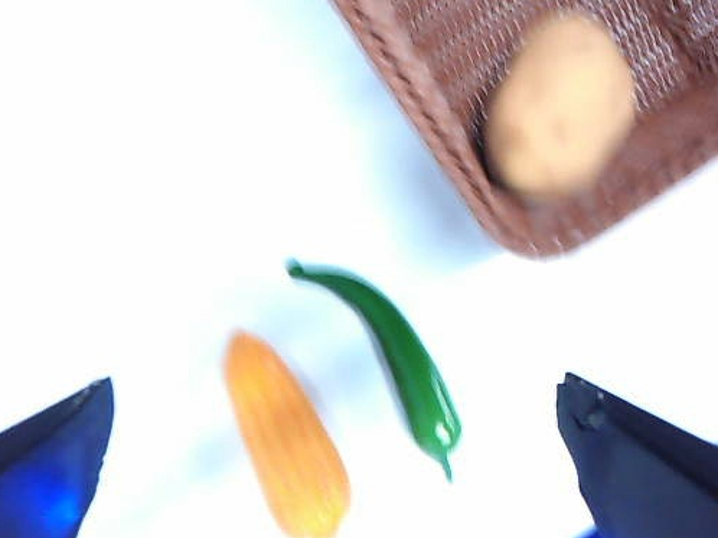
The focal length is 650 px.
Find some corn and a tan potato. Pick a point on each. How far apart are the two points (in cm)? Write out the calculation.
Corn: at (300, 469), depth ≈ 36.4 cm
Tan potato: at (591, 106), depth ≈ 38.3 cm
Gap in the image plane ≈ 26.7 cm
Depth gap = 38.3 − 36.4 = 1.9 cm
Distance = √(gap in the image plane² + depth gap²) = √(26.7² + 1.9²) = 26.8 cm
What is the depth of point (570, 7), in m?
0.436
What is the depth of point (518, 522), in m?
0.398
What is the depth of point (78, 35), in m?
0.509
